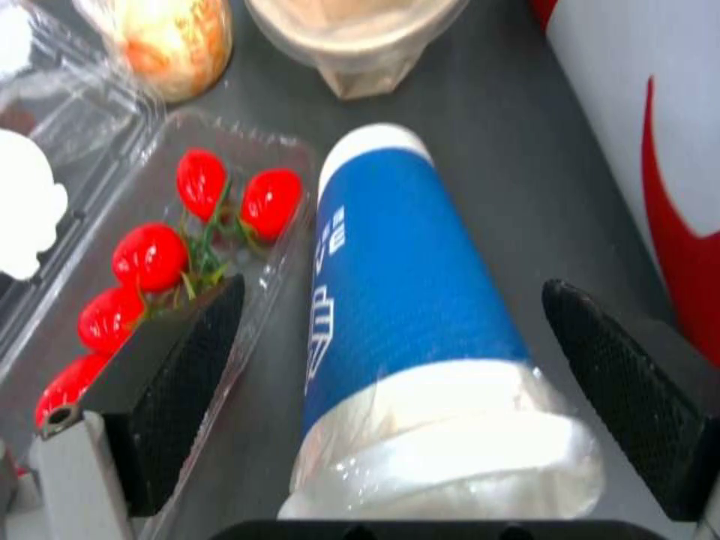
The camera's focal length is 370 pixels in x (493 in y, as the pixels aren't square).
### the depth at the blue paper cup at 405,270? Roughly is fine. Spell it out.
Eleven centimetres.

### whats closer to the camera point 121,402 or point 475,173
Point 121,402.

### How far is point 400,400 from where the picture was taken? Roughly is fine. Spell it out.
Eight centimetres.

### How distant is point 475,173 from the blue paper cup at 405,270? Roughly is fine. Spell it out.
Twelve centimetres.

